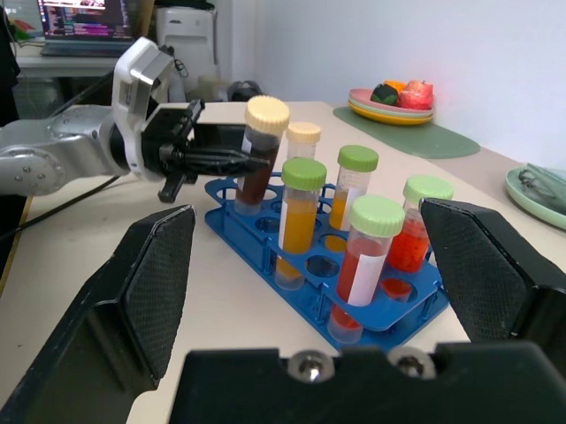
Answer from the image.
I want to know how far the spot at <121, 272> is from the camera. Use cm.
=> 6.5 cm.
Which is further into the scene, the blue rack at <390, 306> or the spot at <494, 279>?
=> The blue rack at <390, 306>.
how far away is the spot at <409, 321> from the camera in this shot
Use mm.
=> 285 mm.
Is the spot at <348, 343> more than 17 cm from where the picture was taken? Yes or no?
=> Yes.
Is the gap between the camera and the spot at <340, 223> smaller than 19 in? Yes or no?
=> Yes.
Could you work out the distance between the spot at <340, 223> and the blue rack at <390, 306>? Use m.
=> 0.097 m.
